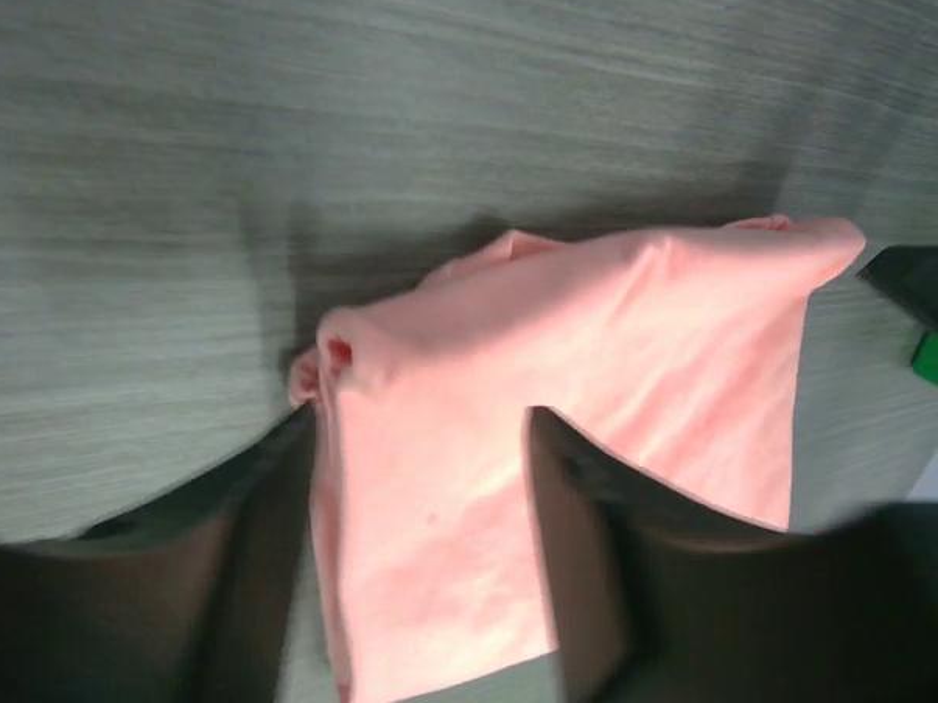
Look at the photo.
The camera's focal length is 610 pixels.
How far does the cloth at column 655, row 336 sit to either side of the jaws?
right by 8.9 cm
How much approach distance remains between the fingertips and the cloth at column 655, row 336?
7.2 cm
